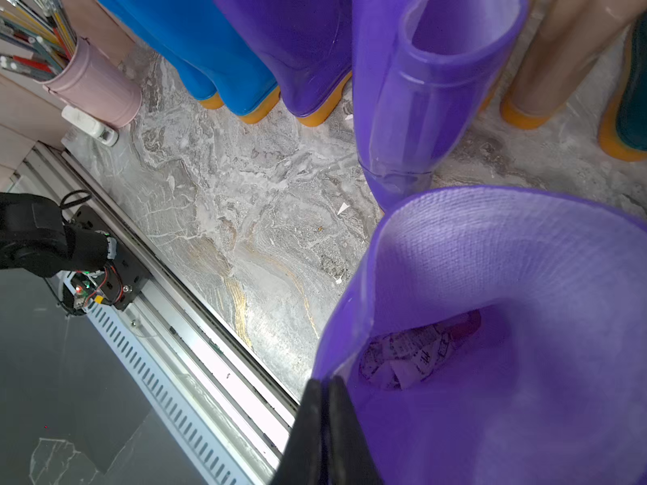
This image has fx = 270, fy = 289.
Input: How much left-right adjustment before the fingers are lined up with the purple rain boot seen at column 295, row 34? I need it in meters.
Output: left: 0.036 meters
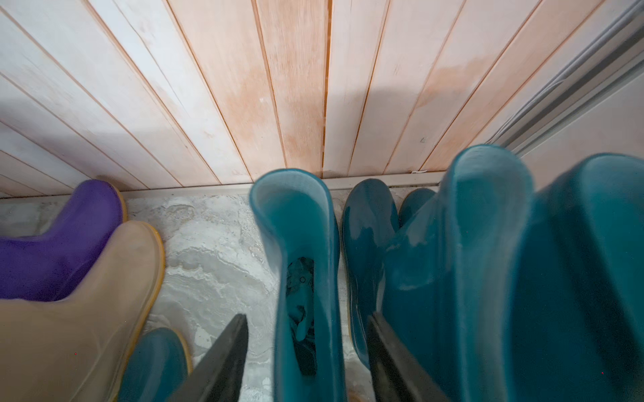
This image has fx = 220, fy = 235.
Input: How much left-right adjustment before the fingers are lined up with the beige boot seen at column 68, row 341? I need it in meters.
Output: left: 0.259 meters
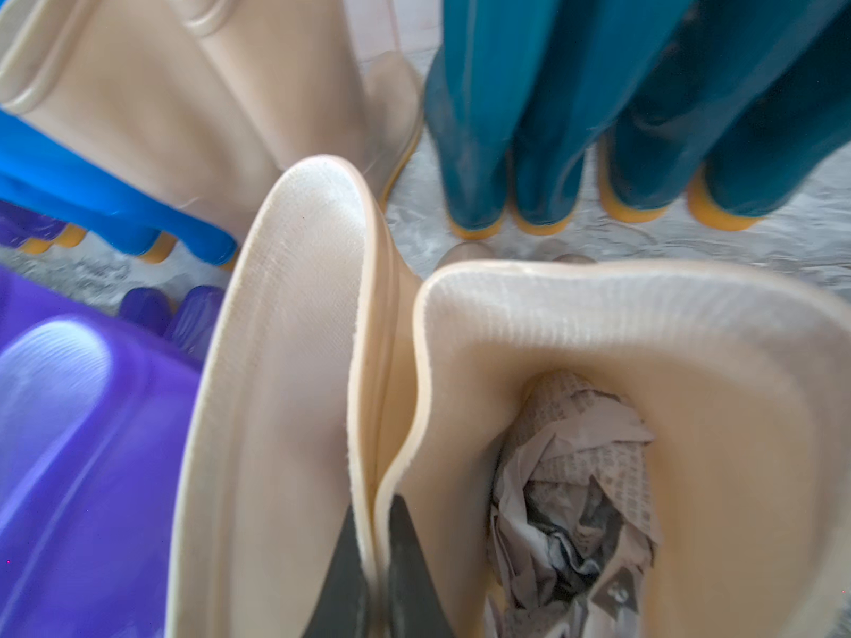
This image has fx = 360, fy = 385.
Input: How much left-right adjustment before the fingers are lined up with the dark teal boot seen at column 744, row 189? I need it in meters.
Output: right: 0.278 meters
